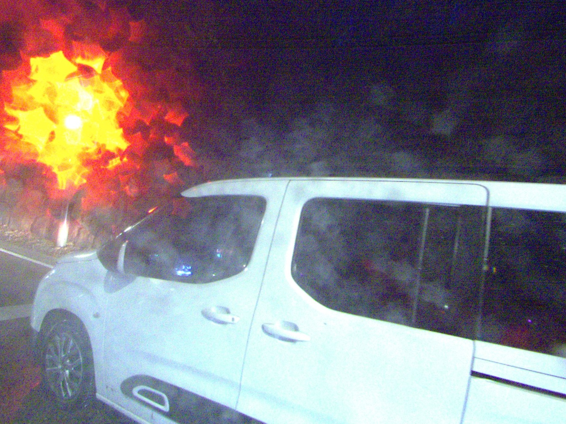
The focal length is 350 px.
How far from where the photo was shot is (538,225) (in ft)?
4.34

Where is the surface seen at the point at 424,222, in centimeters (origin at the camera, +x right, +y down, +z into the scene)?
(60, 4, 150)

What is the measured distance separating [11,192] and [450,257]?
12994 mm

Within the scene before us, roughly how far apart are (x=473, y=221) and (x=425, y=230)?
18 cm

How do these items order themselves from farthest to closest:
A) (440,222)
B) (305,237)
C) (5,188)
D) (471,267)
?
(5,188), (305,237), (440,222), (471,267)

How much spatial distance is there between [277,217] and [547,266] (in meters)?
1.13

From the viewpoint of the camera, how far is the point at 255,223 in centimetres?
190

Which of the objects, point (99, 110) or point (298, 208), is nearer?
point (298, 208)

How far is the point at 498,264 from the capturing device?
132cm

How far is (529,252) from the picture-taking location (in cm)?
131

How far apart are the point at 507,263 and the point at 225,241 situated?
1.36m

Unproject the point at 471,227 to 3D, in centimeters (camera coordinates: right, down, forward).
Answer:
(74, 6, 140)

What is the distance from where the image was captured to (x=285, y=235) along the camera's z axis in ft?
5.85

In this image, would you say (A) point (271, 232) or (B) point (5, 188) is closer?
(A) point (271, 232)

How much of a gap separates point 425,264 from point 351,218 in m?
0.38

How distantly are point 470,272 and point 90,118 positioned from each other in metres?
9.21

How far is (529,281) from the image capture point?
4.11ft

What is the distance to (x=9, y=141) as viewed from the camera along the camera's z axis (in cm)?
1907

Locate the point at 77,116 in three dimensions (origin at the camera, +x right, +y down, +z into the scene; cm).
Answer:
(-504, -224, 840)

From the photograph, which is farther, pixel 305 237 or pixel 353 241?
pixel 305 237

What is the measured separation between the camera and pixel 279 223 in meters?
1.84

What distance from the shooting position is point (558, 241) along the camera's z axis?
1.30 meters

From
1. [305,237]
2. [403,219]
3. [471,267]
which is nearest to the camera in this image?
[471,267]
